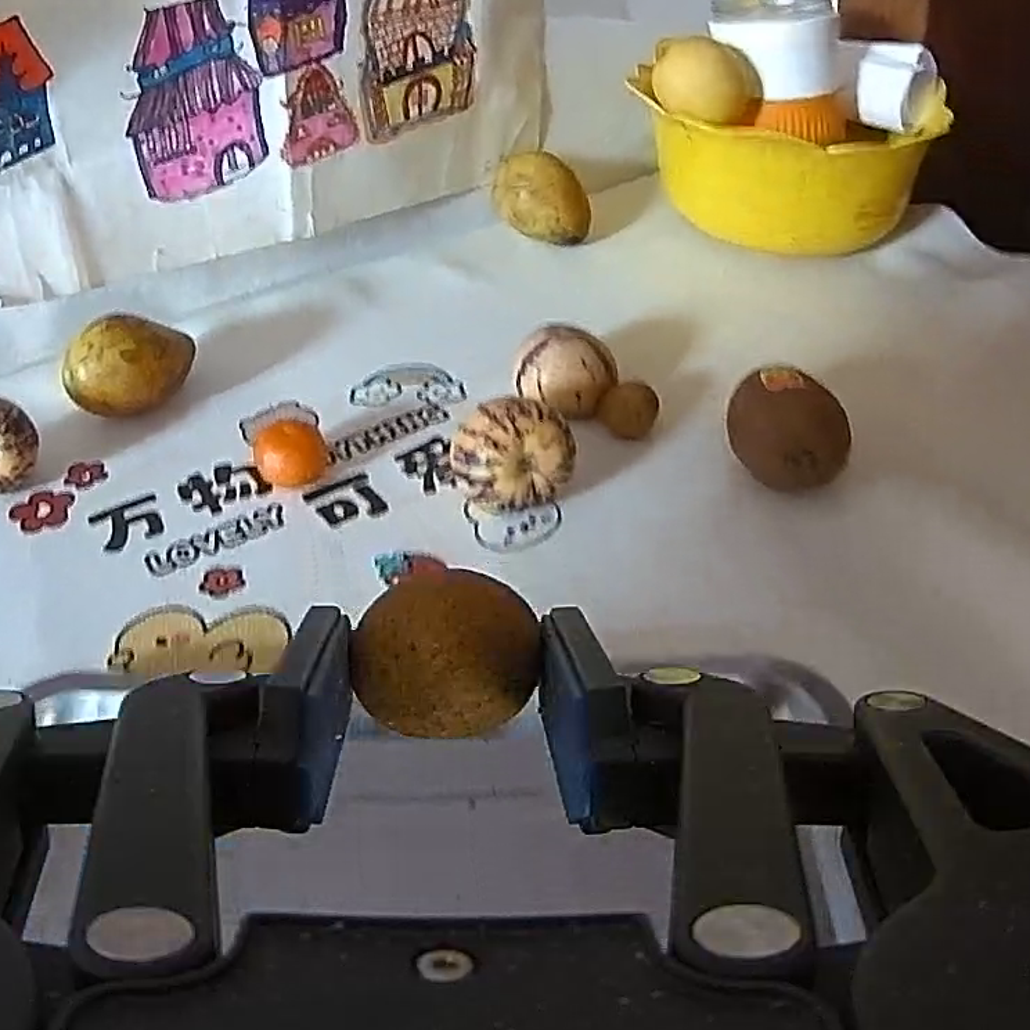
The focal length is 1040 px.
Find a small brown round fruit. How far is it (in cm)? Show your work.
Position in the image: (445, 659)
Edge pixels: (445, 571), (445, 737)
Apparent span = 737 - 571 = 166 px
Actual span ≈ 2.3 cm
Depth = focal length · actual span / apparent span = 1040 · 2.3 / 166 = 14.4 cm
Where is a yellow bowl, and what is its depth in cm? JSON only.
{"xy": [767, 191], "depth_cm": 59.8}
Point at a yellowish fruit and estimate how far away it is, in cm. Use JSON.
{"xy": [698, 79], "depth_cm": 57.8}
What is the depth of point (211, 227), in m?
0.59
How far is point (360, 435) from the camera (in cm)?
51.2
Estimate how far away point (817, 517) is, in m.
0.44
